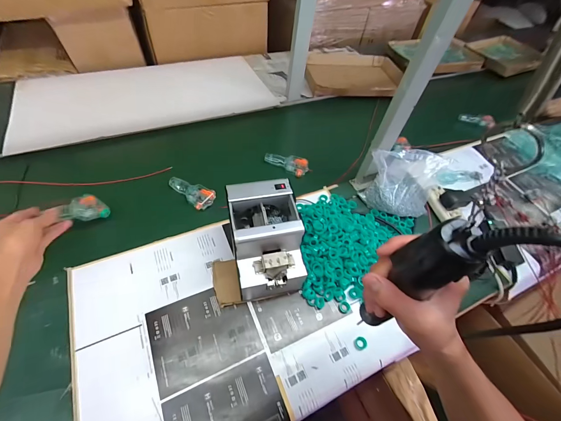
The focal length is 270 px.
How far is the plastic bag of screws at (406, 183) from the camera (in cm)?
66.6
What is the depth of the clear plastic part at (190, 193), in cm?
67.0
